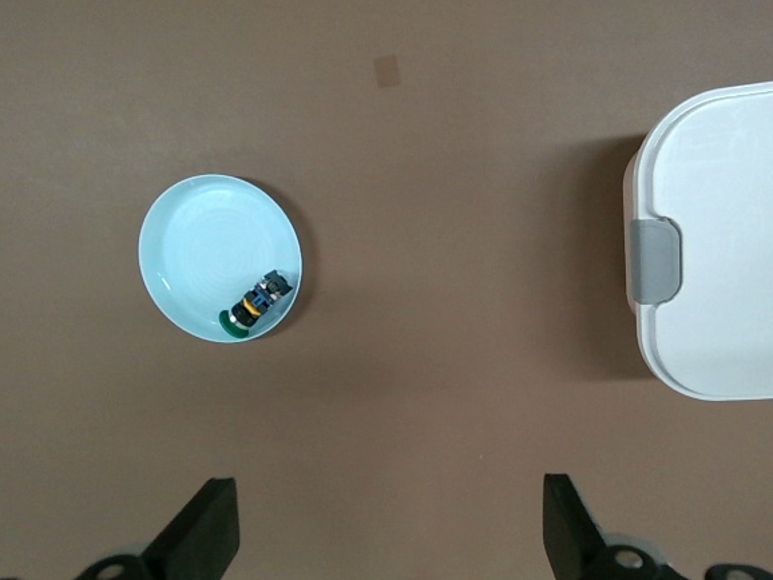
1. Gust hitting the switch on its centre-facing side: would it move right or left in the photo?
left
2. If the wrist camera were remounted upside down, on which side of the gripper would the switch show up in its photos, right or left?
right
